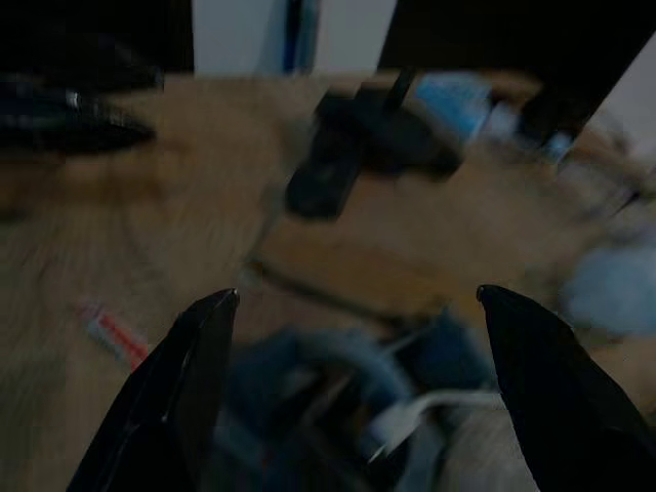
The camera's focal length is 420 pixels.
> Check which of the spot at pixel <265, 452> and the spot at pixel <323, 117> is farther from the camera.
The spot at pixel <323, 117>.
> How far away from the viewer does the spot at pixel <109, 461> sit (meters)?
0.064 metres.
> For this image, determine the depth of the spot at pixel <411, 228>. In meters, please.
0.257 metres.
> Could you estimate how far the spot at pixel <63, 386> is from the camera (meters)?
0.154 metres.
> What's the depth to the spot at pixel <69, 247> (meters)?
0.199 metres.
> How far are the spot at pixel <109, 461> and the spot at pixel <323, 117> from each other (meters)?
0.243 metres.
